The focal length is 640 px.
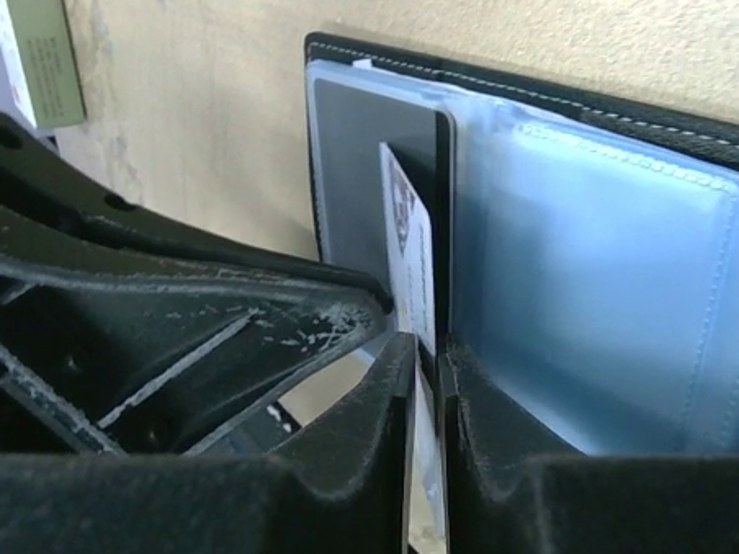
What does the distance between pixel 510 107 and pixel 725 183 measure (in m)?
0.05

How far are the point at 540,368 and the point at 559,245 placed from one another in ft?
0.10

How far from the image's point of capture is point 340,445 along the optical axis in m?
0.08

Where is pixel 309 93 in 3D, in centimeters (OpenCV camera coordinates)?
(-1.7, -5.2, 18.6)

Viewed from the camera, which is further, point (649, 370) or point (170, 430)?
point (170, 430)

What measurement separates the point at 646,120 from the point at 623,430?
61 millimetres

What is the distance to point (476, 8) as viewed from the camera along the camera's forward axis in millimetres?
138

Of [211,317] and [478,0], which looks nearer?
[478,0]

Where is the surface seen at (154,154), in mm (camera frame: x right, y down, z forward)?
(-119, -68, 369)

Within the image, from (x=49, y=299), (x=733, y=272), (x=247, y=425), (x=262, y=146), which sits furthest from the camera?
(x=247, y=425)

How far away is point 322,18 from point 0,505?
0.18 meters

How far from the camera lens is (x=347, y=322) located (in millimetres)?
176

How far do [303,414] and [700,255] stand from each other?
0.748 feet

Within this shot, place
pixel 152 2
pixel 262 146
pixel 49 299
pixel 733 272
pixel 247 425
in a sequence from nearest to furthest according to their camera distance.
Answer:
pixel 733 272, pixel 49 299, pixel 262 146, pixel 152 2, pixel 247 425

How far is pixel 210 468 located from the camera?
0.116ft

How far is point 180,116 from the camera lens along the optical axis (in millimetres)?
316

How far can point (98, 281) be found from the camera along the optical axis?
0.525ft

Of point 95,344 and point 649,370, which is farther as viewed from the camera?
point 95,344

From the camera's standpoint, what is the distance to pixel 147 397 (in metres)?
0.18

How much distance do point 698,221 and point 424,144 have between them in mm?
71

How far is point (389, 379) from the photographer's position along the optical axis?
0.11 meters

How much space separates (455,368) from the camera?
11.7cm

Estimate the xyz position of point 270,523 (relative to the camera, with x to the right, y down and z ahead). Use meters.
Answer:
(-0.006, 0.014, 0.038)
